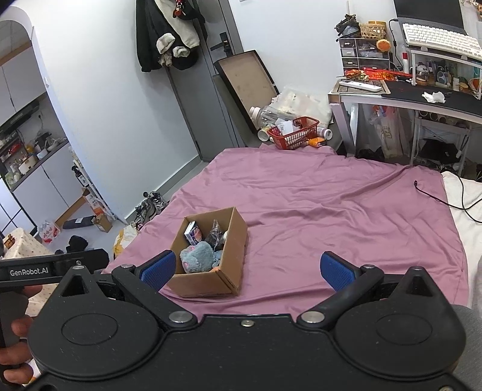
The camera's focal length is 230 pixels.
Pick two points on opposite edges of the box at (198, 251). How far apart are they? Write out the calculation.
True size ≈ 17.5 cm
Opposite edges: (170, 248), (245, 256)
Apparent size = √((245 − 170)² + (256 − 248)²) = 75 px
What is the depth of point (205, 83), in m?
1.448
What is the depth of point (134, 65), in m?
1.293
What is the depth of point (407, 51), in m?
0.608
